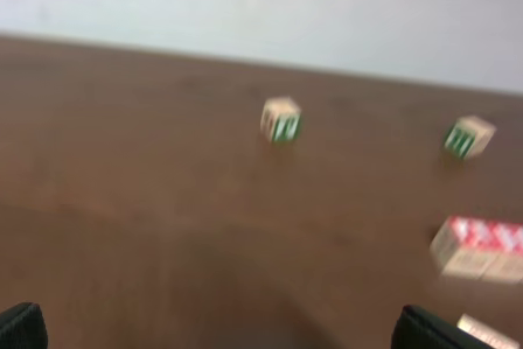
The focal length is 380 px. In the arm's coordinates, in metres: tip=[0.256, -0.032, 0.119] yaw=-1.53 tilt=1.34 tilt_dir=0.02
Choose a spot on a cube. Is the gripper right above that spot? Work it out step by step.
Cube: at (281, 113)
Going straight down, the gripper lands: below the image
Offset right in the image ≈ 0.075 m
Offset up in the image ≈ 0.298 m
Image right, in the arm's axes = (cos(yaw), sin(yaw)) = (cos(-1.53), sin(-1.53)) = (0.041, -0.999)
Image up, in the arm's axes = (-sin(yaw), cos(yaw)) = (0.999, 0.041)
Move = offset right × image right + offset up × image up = 0.075 × (0.041, -0.999) + 0.298 × (0.999, 0.041) = (0.301, -0.063) m
Target = tip + move = (0.256, -0.032) + (0.301, -0.063) = (0.557, -0.095) m
Length of the move = √(0.301² + (-0.063)²) = 0.308 m
Lined up (within 0.02 m)? 0.308 ≥ 0.02, so no
